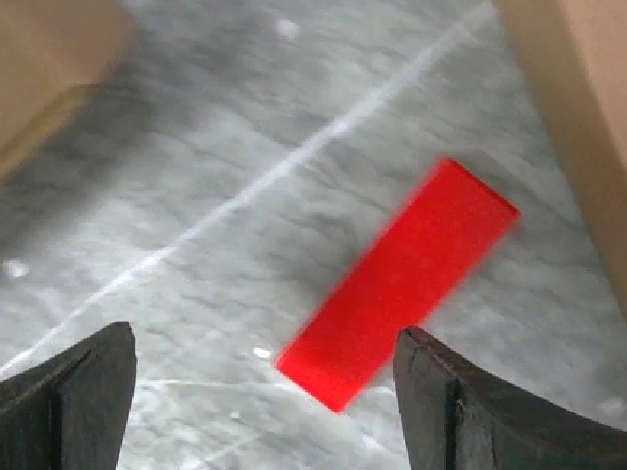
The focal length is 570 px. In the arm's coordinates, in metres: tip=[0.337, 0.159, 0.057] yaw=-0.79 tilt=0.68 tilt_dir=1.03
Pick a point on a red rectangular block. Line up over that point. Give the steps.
Red rectangular block: at (455, 218)
Spot straight below the gripper: (304, 283)
Error right in the picture: about 0.047 m
Error up in the picture: about 0.026 m
Picture right, in the arm's axes = (cos(yaw), sin(yaw)) = (cos(-0.79), sin(-0.79)) = (0.704, -0.710)
Picture up, in the arm's axes = (-sin(yaw), cos(yaw)) = (0.710, 0.704)
Move = error right * picture right + error up * picture up = 0.047 * (0.704, -0.710) + 0.026 * (0.710, 0.704) = (0.052, -0.015) m
Target = tip + move = (0.337, 0.159) + (0.052, -0.015) = (0.389, 0.144) m
Distance to move = sqrt(0.052^2 + (-0.015)^2) = 0.054 m
Already lined up (within 0.02 m)? 0.054 >= 0.02, so no
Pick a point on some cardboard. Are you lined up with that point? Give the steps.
Cardboard: at (619, 9)
Spot straight below the gripper: (304, 283)
Error right in the picture: about 0.069 m
Error up in the picture: about 0.074 m
Picture right, in the arm's axes = (cos(yaw), sin(yaw)) = (cos(-0.79), sin(-0.79)) = (0.704, -0.710)
Picture up, in the arm's axes = (-sin(yaw), cos(yaw)) = (0.710, 0.704)
Move = error right * picture right + error up * picture up = 0.069 * (0.704, -0.710) + 0.074 * (0.710, 0.704) = (0.101, 0.003) m
Target = tip + move = (0.337, 0.159) + (0.101, 0.003) = (0.438, 0.162) m
Distance to move = sqrt(0.101^2 + 0.003^2) = 0.101 m
Lined up (within 0.02 m)? 0.101 >= 0.02, so no
